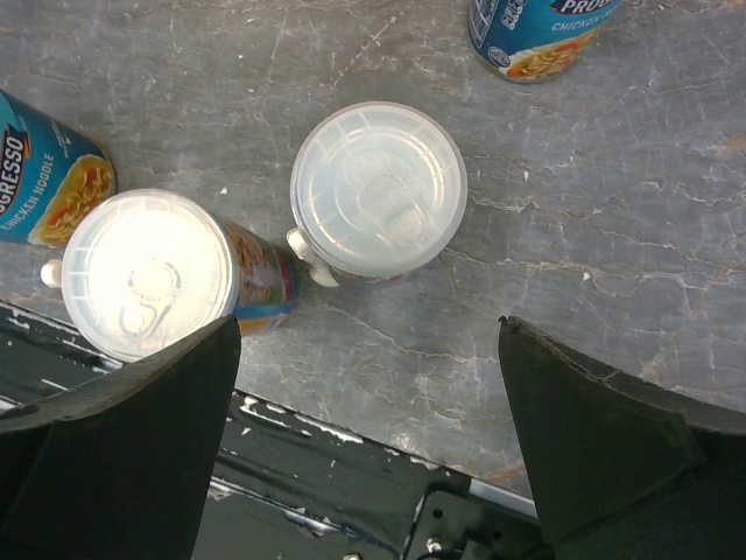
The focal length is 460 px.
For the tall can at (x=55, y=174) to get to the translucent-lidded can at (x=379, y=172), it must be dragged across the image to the right.
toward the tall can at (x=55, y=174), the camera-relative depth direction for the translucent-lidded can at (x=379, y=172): farther
